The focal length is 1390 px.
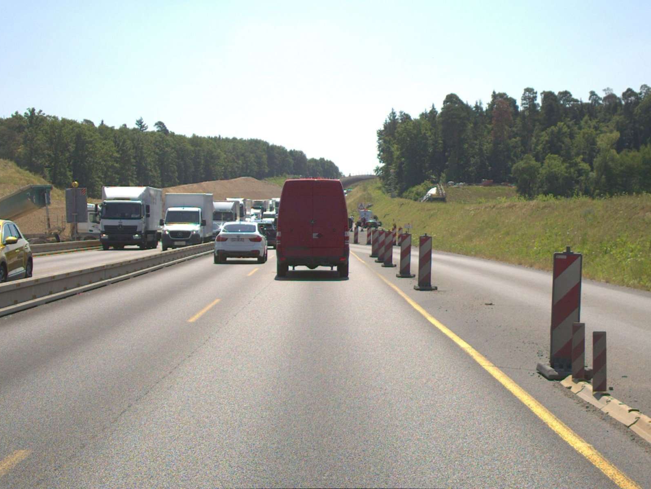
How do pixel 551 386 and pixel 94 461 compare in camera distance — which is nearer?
pixel 94 461

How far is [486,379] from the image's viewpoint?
44.2ft

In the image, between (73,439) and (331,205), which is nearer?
(73,439)

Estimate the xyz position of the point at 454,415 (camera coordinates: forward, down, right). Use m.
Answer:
(11.16, 1.36, 1.03)

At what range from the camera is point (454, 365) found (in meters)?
14.9

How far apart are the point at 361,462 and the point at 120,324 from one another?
1196cm

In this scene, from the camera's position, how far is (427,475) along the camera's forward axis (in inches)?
334

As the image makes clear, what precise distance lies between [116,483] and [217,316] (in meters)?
14.1

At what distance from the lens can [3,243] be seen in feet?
90.7

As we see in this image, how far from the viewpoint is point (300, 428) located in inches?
414

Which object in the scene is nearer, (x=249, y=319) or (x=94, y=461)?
(x=94, y=461)

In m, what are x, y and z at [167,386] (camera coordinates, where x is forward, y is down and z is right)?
(12.97, 1.31, -1.47)

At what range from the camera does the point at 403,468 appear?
8.75 meters

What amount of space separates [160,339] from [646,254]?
34.0 meters

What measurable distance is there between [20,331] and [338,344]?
463cm

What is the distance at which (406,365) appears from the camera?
14857 mm

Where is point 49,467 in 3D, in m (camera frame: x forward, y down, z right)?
(8.66, 1.37, -1.71)

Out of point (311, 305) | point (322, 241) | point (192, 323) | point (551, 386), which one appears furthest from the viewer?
point (322, 241)

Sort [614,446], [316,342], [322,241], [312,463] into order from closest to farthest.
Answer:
[312,463] → [614,446] → [316,342] → [322,241]

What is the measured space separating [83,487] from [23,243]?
827 inches

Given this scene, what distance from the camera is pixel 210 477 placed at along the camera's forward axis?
27.5 feet

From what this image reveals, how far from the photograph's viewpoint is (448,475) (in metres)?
8.41

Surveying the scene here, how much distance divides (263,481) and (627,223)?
5157cm
